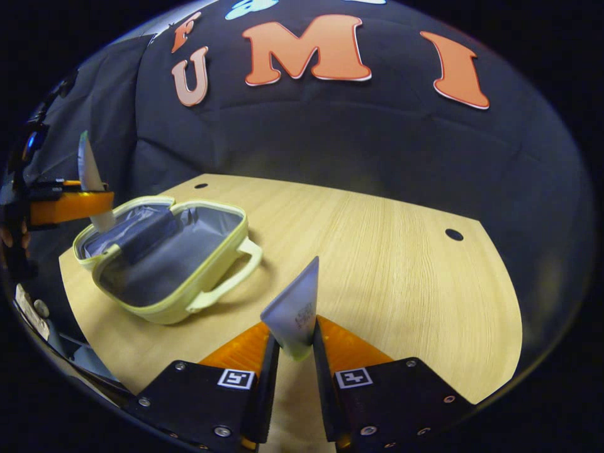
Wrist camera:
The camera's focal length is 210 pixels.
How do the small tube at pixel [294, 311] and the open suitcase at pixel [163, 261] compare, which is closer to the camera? The small tube is the nearer one.
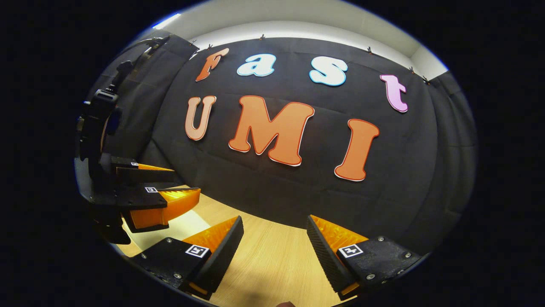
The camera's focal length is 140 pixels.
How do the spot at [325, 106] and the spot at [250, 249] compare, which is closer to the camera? The spot at [250, 249] is the nearer one.
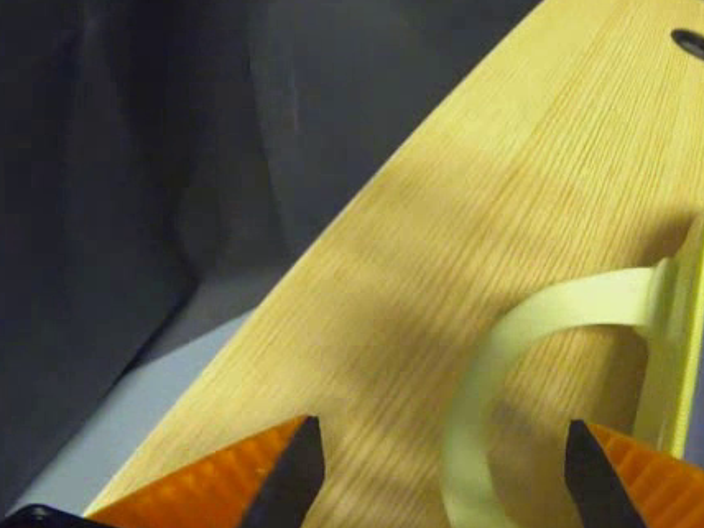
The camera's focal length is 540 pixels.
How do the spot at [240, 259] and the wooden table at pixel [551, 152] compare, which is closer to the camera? The wooden table at pixel [551, 152] is the nearer one.
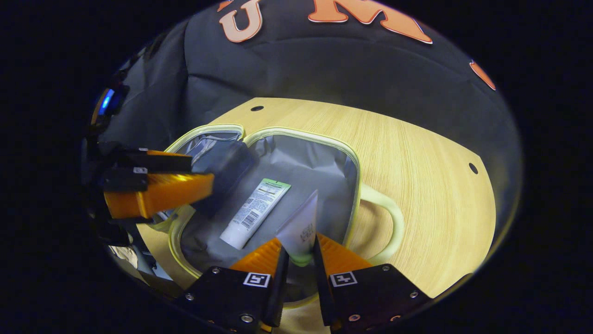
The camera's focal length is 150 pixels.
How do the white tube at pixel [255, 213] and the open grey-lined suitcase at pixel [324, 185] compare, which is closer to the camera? The white tube is the nearer one.
